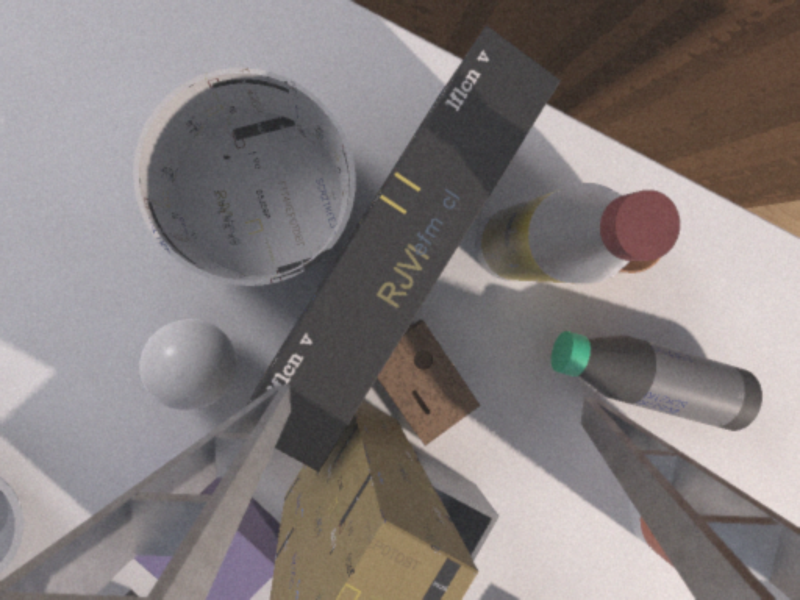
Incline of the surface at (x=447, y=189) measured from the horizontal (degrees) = 0
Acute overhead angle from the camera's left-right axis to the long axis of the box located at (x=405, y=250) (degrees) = 58
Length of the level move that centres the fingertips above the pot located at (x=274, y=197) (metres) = 0.109
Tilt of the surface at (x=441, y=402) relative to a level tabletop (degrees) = 0
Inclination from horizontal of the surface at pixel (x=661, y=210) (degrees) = 0
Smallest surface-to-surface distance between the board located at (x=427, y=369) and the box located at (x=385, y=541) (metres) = 0.006
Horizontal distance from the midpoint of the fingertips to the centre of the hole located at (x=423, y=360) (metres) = 0.051
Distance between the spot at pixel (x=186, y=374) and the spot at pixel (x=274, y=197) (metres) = 0.130
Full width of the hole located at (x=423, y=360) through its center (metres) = 0.014
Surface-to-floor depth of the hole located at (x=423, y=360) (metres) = 0.006
